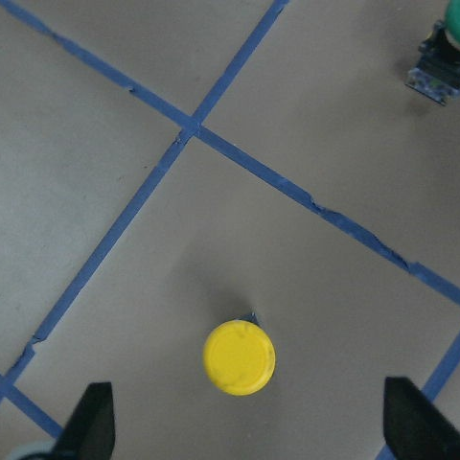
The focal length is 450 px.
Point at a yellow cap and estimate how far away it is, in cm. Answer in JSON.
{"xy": [240, 350], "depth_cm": 23.9}
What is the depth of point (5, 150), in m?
0.36
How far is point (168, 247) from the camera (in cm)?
32.9
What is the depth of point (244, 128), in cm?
33.4
